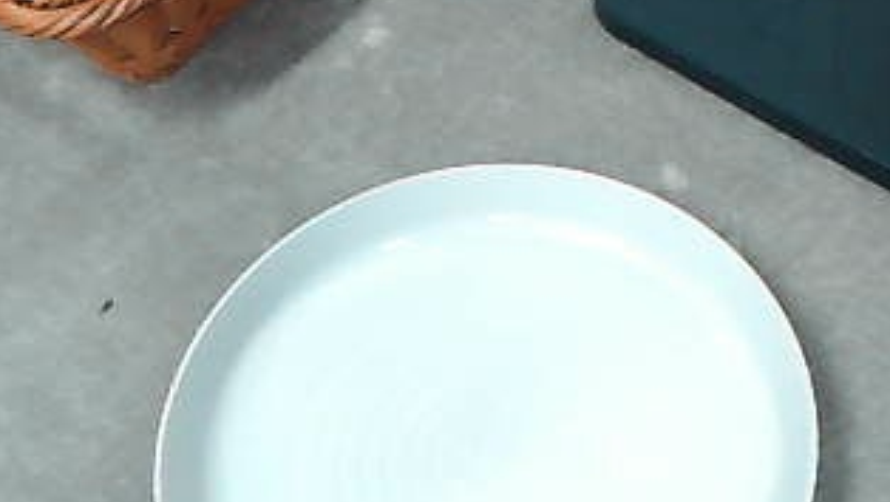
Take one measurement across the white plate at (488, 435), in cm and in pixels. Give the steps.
Physical span ≈ 18.4 cm
Edges: (157, 460), (814, 460)
Apparent span = 814 - 157 = 657 px
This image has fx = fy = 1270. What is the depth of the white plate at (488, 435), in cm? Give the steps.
Distance = focal length × physical span / apparent span = 1270 × 18.4 / 657 = 35.6 cm
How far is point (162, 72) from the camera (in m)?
0.461
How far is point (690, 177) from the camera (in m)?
0.407
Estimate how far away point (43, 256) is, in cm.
43.8
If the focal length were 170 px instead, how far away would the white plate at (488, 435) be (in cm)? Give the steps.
Distance = focal length × physical span / apparent span = 170 × 18.4 / 657 = 4.8 cm
